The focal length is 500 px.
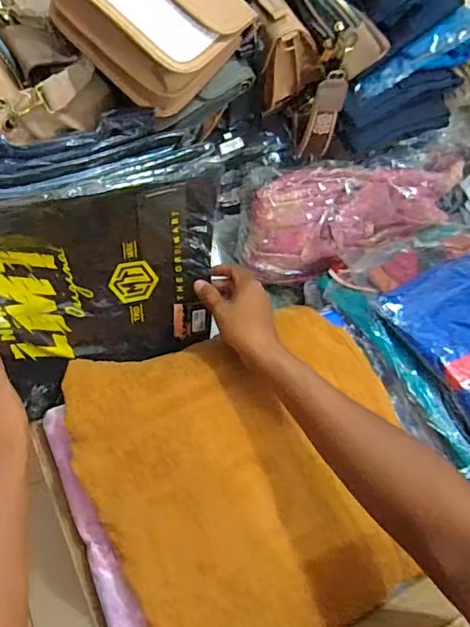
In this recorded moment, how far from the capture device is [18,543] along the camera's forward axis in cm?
42.9

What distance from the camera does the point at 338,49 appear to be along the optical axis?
1.981 feet

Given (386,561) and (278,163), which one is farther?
(278,163)

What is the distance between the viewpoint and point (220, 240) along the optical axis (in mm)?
829

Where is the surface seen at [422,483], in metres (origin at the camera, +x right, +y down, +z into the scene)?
(0.148, 0.137, 0.459)

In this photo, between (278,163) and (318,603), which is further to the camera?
(278,163)

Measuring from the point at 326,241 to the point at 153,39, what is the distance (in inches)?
18.02

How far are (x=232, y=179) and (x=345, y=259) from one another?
21.3cm

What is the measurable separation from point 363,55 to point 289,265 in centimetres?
31.6

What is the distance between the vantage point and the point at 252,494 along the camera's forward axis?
1.922ft

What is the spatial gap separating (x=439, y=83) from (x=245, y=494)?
0.596 m

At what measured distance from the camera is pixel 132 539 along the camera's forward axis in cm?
54.4

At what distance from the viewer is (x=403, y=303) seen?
0.724 metres

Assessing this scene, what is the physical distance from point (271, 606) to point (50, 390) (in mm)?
345

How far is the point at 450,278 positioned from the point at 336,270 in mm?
152

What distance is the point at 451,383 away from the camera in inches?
26.67

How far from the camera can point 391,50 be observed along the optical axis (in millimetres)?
680

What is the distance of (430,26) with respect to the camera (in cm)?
68.4

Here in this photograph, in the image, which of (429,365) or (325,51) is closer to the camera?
(325,51)

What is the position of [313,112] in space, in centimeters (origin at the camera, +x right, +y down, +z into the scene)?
(9.5, -26.5, 65.9)

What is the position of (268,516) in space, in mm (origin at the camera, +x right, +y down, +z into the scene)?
(29, 221, 586)
